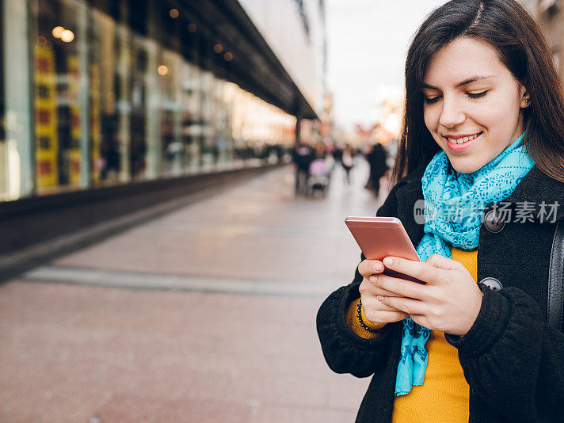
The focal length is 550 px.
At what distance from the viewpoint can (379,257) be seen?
106 cm

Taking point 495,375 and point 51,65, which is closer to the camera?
point 495,375

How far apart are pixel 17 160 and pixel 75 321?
3688mm

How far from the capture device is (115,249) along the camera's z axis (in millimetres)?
7376

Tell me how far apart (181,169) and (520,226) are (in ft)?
47.1

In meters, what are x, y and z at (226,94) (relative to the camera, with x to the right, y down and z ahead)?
(-2.16, -4.59, 21.64)

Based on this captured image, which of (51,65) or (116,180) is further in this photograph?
(116,180)

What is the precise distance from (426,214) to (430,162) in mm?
152

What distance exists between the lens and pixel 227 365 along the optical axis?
3.66 meters

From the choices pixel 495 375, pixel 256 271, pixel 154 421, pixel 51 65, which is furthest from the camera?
pixel 51 65

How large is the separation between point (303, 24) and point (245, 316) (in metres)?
44.6

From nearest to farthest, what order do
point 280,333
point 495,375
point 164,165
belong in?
point 495,375 < point 280,333 < point 164,165

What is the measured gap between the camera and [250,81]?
26228 millimetres

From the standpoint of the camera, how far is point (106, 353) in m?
3.80

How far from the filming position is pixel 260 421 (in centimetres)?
297

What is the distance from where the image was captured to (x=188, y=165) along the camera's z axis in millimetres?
15971

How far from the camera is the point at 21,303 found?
484 cm

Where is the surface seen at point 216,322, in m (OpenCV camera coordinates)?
(-0.53, 0.91, 4.49)

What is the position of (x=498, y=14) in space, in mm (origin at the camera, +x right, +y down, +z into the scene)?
(454, -412, 1163)

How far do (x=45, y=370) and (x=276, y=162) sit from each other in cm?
3447

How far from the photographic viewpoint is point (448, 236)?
1.23 meters

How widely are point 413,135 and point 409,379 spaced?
24.8 inches

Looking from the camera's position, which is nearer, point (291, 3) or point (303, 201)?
point (303, 201)
